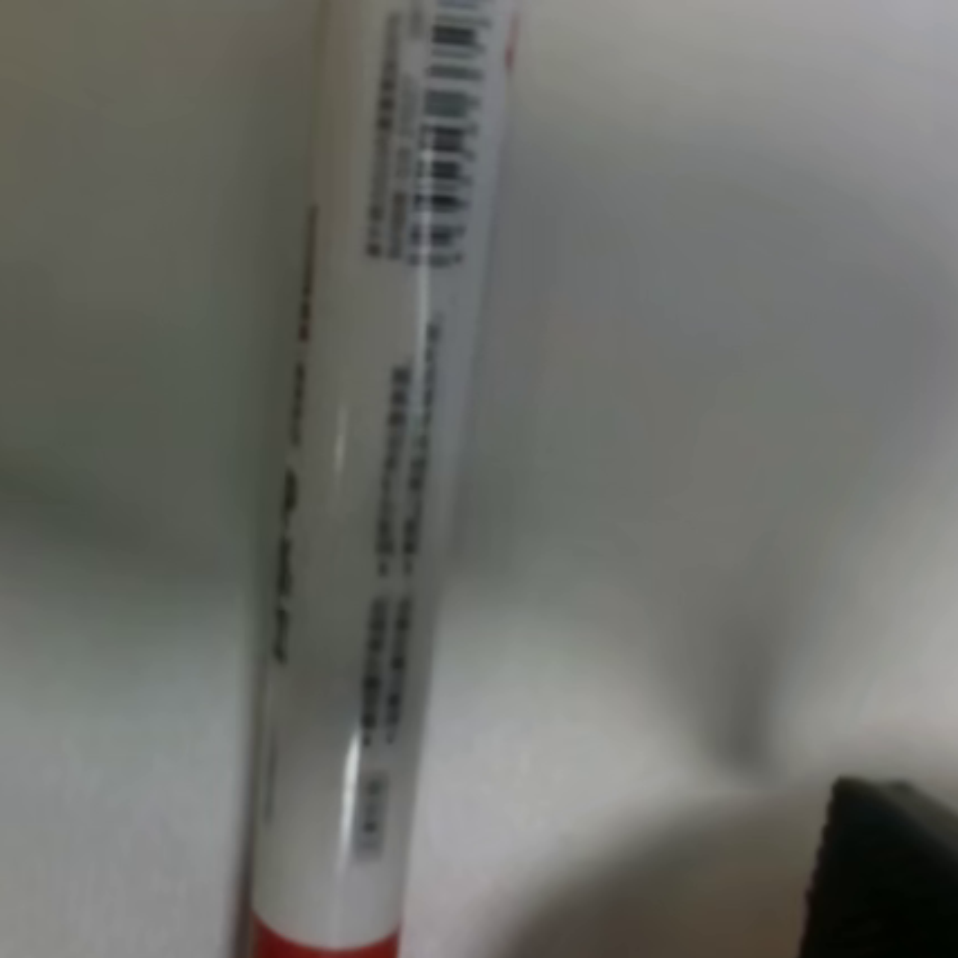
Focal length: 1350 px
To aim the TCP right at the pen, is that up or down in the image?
up
